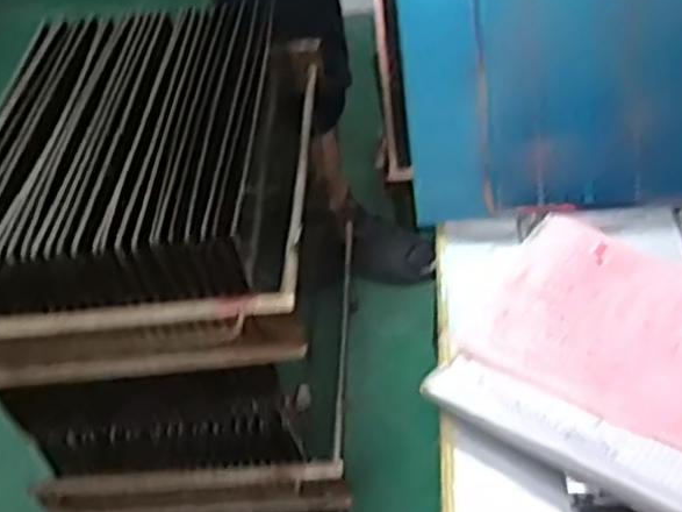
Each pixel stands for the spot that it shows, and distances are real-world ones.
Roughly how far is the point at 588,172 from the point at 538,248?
0.11 meters

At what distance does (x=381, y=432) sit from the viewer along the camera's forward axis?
132.4cm

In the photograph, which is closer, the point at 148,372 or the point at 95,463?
the point at 148,372

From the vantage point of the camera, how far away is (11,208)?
2.842 ft

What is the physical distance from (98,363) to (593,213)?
1.863ft

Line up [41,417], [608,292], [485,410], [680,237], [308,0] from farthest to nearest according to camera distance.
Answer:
[308,0] → [41,417] → [680,237] → [608,292] → [485,410]

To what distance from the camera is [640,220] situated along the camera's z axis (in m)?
0.89

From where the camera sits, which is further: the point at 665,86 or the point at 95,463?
the point at 95,463

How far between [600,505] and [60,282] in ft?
1.83

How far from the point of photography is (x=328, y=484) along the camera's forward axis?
106.9 cm

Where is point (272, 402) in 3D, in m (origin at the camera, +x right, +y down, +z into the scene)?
(-0.083, 0.178, 1.003)

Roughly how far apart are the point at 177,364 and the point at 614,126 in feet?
1.77

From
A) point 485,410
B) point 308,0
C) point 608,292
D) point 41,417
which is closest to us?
point 485,410

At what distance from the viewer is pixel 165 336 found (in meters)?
0.88

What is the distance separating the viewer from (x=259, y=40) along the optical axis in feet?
3.50

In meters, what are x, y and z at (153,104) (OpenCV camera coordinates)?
(-0.217, -0.177, 0.980)

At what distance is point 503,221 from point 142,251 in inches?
15.18

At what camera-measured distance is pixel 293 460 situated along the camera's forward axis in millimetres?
1039

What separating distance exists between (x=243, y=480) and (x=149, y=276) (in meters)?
0.36

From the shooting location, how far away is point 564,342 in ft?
2.39

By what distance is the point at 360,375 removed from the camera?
1430 mm

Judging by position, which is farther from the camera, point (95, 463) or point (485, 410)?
point (95, 463)

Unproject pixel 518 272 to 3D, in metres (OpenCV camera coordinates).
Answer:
(0.178, 0.017, 0.805)
